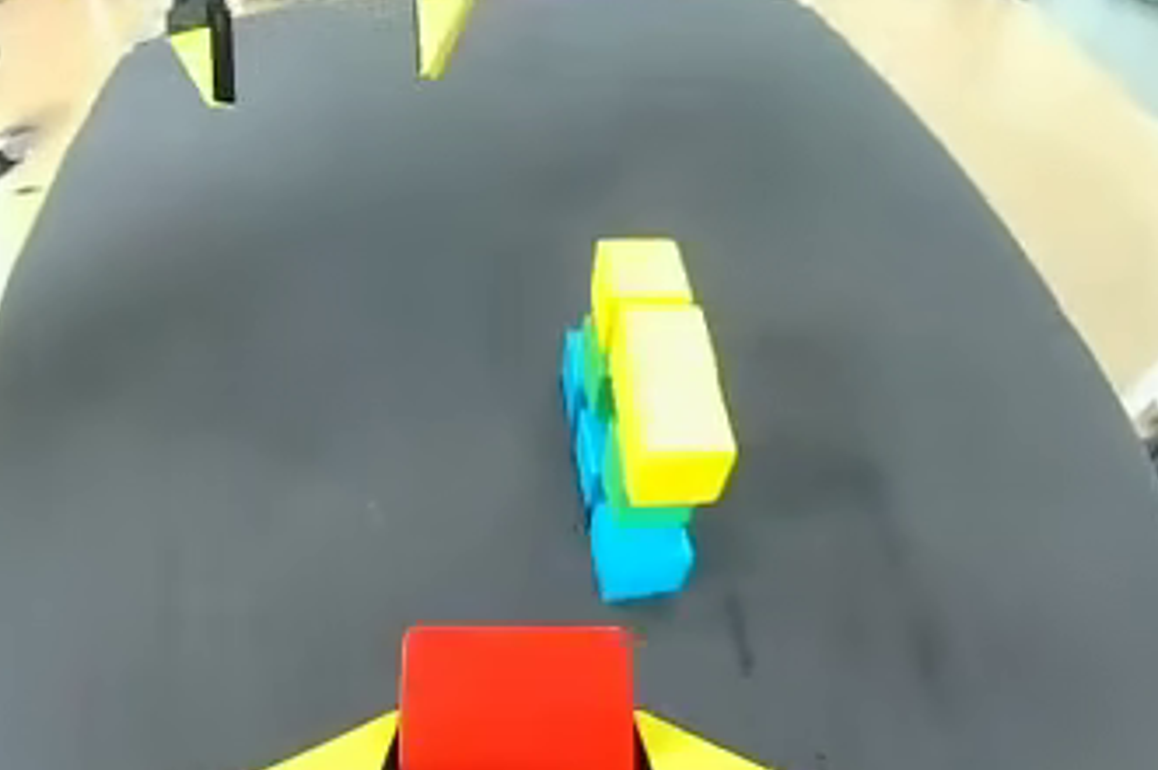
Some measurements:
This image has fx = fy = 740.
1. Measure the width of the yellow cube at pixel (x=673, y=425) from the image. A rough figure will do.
My estimate is 3 centimeters.
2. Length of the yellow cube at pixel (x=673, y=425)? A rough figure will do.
It's 7 centimeters long.
